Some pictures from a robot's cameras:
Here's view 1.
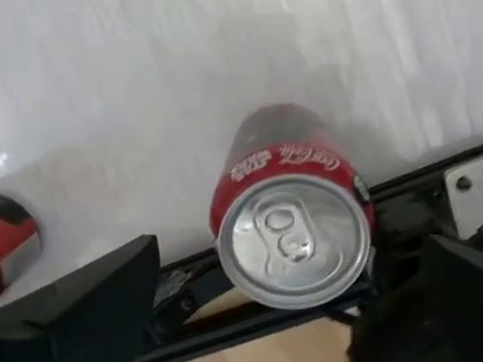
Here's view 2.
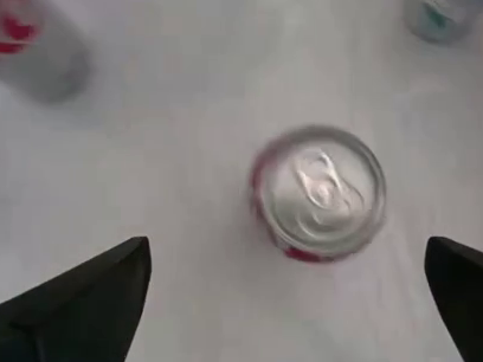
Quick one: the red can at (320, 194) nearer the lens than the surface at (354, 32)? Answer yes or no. Yes.
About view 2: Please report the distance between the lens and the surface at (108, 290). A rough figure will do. 8 cm.
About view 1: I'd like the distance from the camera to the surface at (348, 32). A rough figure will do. 22 cm.
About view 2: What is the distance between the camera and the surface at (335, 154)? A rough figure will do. 16 cm.
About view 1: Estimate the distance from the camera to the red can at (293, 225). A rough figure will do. 14 cm.
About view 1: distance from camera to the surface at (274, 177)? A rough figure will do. 13 cm.
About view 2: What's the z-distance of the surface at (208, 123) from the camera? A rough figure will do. 30 cm.
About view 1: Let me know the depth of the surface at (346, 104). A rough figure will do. 23 cm.
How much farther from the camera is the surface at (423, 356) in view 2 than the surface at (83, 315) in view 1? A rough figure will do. 19 cm.
